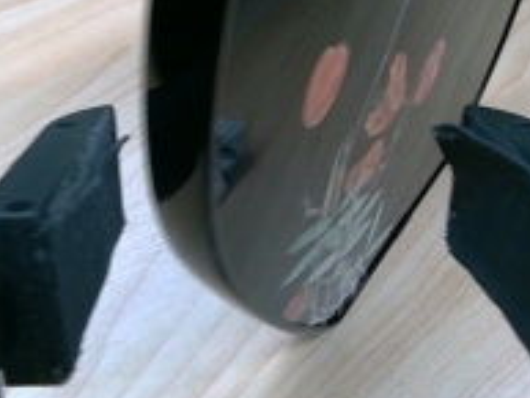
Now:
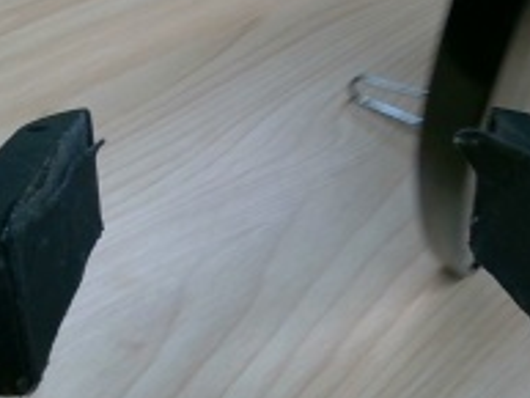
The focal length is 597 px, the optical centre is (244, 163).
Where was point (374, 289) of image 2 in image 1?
[229, 348]
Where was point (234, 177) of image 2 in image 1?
hidden
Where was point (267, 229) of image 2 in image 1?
[117, 286]
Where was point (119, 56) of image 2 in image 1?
out of view
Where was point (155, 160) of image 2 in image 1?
out of view
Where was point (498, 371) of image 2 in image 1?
out of view
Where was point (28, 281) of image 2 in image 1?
on the gripper
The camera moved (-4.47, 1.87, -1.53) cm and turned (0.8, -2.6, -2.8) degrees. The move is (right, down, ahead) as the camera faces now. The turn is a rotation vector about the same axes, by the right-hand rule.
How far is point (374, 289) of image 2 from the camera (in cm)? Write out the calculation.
In image 1: (229, 348)
Lens distortion: small
With the camera's turn undone = (229, 348) rotated by (-0.8, 2.6, 2.8) degrees = (247, 357)
Shift in x = 247 - 374 = -127 px
Pixels from centre = 247 - 244 = 3 px
Depth = (focal length * move right - pixels from centre * move ahead) / shift = (597 * (-4.47) - 3 * (-1.53)) / (-127) = (-2668.59 - (-4.59)) / (-127) = -2664 / (-127) = 21.0 cm
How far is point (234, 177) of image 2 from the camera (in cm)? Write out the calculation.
In image 1: hidden, so can't triangulate
Depth ≈ 23.3 cm
